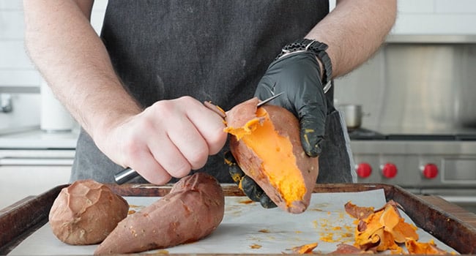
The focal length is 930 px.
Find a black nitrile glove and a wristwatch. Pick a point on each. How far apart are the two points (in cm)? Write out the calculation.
Black nitrile glove: pixel (299, 95), depth ≈ 111.0 cm
Wristwatch: pixel (316, 51), depth ≈ 121.9 cm
Difference across the image ≈ 6.8 cm
Depth difference = 121.9 - 111.0 = 10.9 cm
Straight-line distance = √(difference across the image² + depth difference²) = √(6.8² + 10.9²) = 12.8 cm
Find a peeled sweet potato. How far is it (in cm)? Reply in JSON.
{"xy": [273, 153], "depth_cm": 108.5}
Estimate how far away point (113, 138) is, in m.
1.12
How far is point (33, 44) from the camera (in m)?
1.39
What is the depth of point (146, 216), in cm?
113.2
